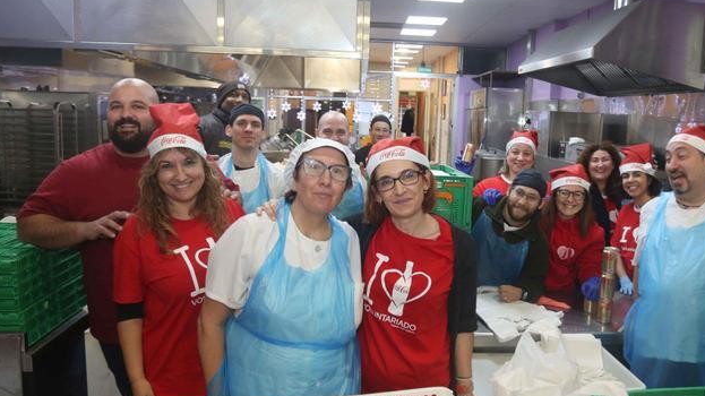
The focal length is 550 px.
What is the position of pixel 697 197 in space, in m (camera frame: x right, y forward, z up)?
(1.34, 2.04, 0.00)

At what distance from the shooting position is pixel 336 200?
5.03 feet

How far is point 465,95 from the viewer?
10671mm

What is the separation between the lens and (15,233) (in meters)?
2.12

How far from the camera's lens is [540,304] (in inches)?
91.3

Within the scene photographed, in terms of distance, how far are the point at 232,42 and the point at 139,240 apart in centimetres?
169

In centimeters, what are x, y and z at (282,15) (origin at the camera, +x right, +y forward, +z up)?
(-37, 305, 98)

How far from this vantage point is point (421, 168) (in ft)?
5.26

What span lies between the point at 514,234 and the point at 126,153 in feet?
5.33

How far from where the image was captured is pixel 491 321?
2.04m

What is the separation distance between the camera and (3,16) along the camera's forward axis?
9.92 ft

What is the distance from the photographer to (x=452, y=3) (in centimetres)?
681

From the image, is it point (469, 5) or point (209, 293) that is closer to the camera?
point (209, 293)

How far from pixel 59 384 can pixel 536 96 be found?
25.7 ft

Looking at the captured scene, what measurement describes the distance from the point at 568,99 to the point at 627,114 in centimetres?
186

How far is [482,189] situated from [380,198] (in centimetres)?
177

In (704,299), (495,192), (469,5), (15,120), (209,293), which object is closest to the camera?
(209,293)

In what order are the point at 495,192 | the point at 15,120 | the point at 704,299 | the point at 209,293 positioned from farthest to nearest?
the point at 15,120, the point at 495,192, the point at 704,299, the point at 209,293

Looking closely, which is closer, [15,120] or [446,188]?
[446,188]

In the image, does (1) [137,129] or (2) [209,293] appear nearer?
(2) [209,293]

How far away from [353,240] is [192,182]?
537mm

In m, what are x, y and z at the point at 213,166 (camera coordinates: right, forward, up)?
(-0.45, 1.87, 0.10)

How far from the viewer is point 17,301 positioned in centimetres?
175
